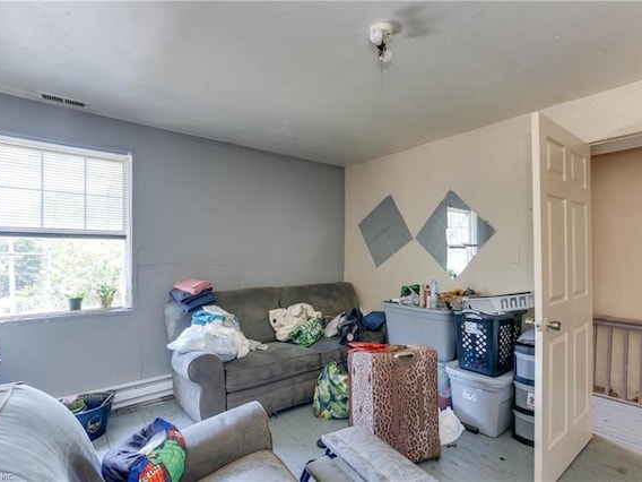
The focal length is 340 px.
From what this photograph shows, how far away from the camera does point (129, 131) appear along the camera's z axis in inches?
120

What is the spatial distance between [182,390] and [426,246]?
262 centimetres

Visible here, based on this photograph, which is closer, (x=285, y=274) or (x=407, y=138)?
(x=407, y=138)

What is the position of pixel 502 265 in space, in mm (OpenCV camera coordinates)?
(1582, 211, 2858)

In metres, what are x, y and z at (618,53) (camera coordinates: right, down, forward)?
(1.69, -1.06, 1.84)

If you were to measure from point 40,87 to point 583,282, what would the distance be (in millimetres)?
3968

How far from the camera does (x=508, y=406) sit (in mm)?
2401

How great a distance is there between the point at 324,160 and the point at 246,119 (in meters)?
1.43

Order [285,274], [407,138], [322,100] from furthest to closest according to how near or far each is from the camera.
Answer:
[285,274]
[407,138]
[322,100]

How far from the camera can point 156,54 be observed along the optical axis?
1.98m

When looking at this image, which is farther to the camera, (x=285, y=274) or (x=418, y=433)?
(x=285, y=274)

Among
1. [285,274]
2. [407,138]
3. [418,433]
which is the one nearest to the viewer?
[418,433]

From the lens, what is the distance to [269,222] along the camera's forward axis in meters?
3.86

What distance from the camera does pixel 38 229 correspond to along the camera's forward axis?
8.78 ft

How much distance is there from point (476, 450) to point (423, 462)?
0.40m

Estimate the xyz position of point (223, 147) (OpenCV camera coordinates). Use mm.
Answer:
(-1010, -972, 3562)

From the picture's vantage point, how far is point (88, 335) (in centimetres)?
282

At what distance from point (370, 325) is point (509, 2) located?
2.86 metres

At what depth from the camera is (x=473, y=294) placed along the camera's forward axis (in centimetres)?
296

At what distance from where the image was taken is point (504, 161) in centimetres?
285

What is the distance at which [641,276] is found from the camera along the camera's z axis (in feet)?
9.91

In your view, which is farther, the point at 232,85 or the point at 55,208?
the point at 55,208

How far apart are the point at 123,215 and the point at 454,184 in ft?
10.1
